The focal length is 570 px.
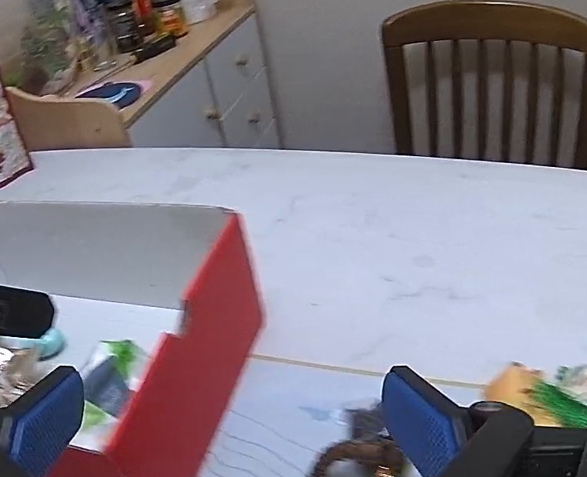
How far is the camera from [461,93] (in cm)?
112.9

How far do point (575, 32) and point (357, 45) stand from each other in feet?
1.592

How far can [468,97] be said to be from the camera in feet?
3.731

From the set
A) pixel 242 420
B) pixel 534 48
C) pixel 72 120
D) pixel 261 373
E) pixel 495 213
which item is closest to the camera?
pixel 242 420

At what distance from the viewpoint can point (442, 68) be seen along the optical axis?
111.7 cm

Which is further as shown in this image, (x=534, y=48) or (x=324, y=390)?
(x=534, y=48)

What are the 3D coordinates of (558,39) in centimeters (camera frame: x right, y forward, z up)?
(50.2, 95.9, 36.6)

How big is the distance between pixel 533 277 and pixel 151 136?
1.963 feet

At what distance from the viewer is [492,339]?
1.377ft

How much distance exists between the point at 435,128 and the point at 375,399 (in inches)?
35.05

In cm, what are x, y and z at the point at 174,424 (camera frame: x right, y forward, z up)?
(-6.9, 32.6, -11.1)

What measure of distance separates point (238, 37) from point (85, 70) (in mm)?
323

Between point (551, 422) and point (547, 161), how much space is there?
95.8cm

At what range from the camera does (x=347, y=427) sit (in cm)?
37.8

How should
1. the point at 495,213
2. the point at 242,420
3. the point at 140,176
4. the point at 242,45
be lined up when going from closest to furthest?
the point at 242,420, the point at 495,213, the point at 140,176, the point at 242,45

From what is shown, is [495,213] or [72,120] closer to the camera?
[495,213]

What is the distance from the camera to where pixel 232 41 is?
3.631 ft

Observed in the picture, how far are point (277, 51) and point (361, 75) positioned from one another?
0.199 m

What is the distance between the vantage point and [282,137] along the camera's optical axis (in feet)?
4.649

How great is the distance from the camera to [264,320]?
1.541ft

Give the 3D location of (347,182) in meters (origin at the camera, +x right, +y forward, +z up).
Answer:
(0.059, 0.620, 0.060)

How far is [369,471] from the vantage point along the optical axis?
34.6cm

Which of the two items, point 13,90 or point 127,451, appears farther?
point 13,90
